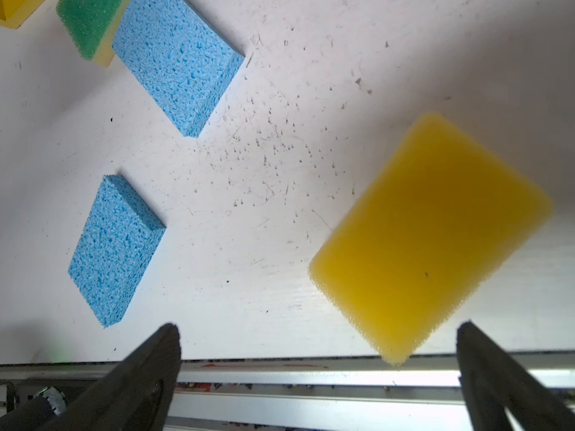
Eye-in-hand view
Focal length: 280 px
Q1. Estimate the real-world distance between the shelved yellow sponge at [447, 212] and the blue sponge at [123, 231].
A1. Around 269 millimeters, point to point.

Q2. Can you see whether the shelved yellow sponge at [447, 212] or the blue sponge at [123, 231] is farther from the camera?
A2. The blue sponge is the farther one.

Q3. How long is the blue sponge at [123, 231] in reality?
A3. I'd guess 121 millimeters.

